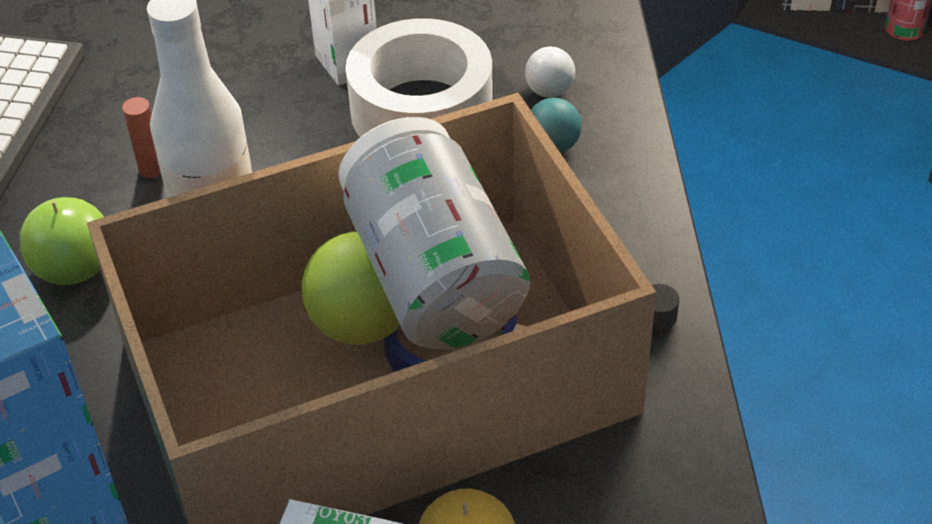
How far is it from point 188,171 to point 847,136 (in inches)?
61.14

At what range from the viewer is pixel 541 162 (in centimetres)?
99.1

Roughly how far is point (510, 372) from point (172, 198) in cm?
24.9

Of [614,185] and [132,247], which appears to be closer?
[132,247]

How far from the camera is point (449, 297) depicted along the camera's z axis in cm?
86.2

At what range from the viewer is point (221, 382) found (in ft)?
3.272

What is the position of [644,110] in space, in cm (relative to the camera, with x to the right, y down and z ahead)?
(14.2, -12.0, 117.7)

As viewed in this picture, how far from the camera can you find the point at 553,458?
0.952m

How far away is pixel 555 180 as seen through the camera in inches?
38.36

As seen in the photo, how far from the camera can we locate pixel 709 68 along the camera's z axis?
2.426 m

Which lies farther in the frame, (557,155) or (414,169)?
(557,155)

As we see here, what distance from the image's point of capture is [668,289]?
1.021 m

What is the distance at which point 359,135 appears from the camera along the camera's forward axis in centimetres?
116.4

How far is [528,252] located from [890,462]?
994 millimetres

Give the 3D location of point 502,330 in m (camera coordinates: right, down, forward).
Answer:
(0.025, 0.047, 1.022)

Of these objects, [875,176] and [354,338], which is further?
[875,176]

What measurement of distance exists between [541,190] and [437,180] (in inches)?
5.36
